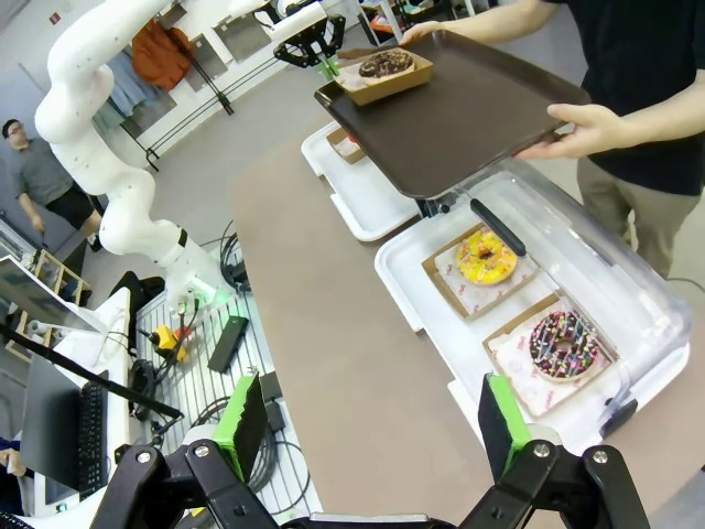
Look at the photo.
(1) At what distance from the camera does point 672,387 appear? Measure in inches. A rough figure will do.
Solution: The camera is 15 in from point 672,387.
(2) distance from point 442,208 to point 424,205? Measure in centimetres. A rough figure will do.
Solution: Somewhere around 3 cm.
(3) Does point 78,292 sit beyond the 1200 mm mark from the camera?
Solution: Yes
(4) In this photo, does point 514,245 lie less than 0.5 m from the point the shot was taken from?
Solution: Yes
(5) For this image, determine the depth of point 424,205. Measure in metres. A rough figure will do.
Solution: Roughly 0.67 m.
